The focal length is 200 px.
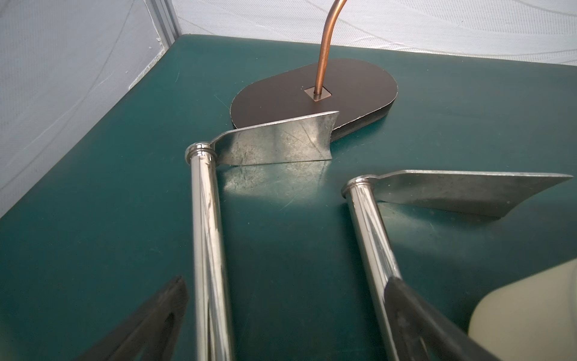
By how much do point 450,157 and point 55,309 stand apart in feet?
1.15

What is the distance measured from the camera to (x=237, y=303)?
13.7cm

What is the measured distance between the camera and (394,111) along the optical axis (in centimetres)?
25.5

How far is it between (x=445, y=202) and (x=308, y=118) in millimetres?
133

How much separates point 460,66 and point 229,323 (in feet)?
1.46

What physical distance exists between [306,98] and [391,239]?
6.61 inches

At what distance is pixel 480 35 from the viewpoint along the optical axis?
0.32m

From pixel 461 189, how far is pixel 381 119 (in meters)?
0.12

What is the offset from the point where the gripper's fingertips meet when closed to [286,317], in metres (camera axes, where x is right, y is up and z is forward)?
(0.000, -0.036, 0.037)

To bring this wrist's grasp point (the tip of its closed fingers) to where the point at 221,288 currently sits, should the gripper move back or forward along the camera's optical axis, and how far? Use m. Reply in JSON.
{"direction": "forward", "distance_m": 0.029}

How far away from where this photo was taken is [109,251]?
6.18 inches

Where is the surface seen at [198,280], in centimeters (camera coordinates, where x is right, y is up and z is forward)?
(-5.4, -6.0, 12.4)

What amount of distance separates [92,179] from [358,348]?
0.863 ft

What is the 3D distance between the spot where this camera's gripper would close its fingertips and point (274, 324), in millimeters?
53

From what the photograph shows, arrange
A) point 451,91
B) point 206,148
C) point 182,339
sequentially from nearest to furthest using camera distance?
point 182,339 < point 206,148 < point 451,91

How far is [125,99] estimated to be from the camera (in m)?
0.28

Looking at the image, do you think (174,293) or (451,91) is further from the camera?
(451,91)

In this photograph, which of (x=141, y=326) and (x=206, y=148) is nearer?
(x=141, y=326)

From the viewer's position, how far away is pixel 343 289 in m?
0.14

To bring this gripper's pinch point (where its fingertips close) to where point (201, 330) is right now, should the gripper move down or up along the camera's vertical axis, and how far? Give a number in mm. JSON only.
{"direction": "down", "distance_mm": 29}

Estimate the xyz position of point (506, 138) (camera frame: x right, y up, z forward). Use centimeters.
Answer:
(24.8, 3.9, 22.6)

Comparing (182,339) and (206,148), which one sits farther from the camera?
(206,148)

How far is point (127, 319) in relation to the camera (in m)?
0.07

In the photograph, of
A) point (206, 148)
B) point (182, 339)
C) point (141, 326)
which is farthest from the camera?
point (206, 148)

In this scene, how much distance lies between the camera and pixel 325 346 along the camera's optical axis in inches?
4.87

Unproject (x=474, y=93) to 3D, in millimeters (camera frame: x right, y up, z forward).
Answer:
(259, 107, 277)

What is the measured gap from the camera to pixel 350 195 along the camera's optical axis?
15.9 cm
